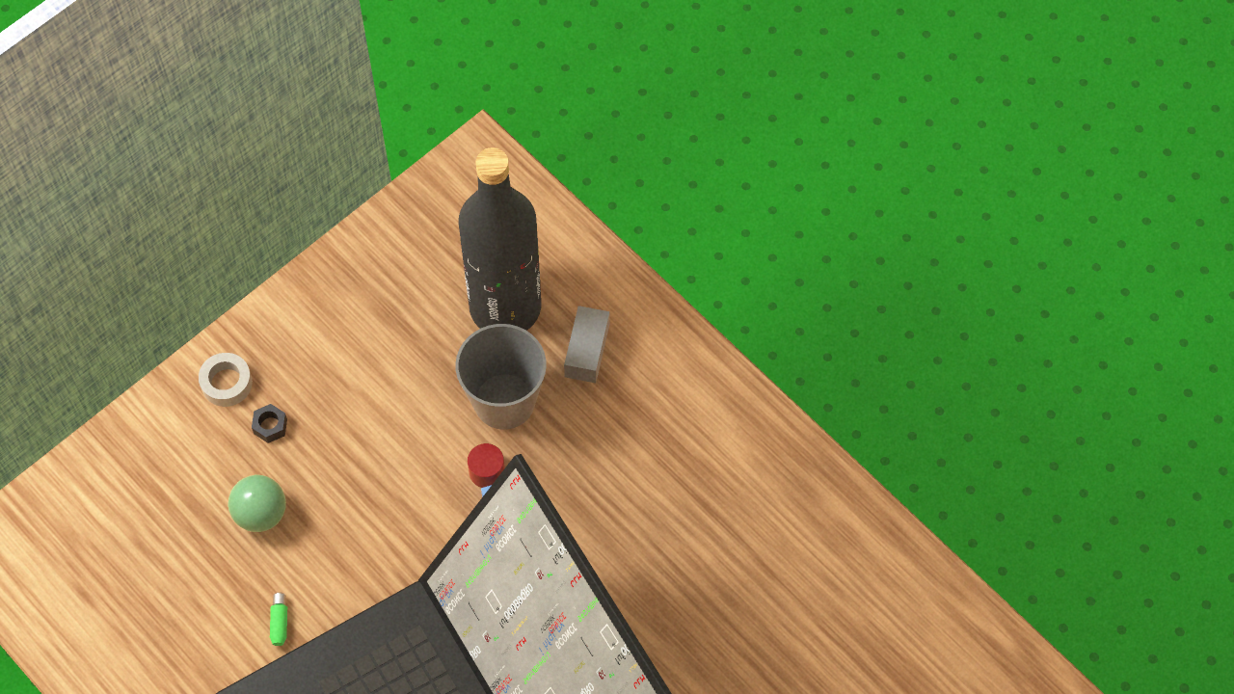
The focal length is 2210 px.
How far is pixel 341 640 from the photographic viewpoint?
2.148 meters

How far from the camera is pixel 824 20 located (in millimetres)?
3278

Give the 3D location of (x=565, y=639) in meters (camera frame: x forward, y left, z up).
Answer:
(2.029, 0.047, -0.269)

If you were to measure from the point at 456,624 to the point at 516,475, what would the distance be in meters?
0.190

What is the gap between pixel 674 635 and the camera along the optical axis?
2.164 meters

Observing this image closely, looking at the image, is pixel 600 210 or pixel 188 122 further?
pixel 600 210

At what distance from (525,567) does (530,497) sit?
0.227 feet

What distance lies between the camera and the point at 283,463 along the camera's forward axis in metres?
2.239

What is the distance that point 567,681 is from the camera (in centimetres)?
203.6

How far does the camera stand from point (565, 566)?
2.013m

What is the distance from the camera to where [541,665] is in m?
2.060

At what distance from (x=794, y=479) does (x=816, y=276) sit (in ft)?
2.955

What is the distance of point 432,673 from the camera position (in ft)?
7.000

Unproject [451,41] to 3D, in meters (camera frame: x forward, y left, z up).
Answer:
(3.259, 0.244, 0.450)

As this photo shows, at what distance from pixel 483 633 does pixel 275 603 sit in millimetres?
213

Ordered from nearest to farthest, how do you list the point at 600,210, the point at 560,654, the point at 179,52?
the point at 560,654, the point at 179,52, the point at 600,210

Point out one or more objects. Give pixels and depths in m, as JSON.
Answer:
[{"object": "cup", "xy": [501, 374], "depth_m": 2.277}]

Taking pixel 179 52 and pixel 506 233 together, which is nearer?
pixel 506 233
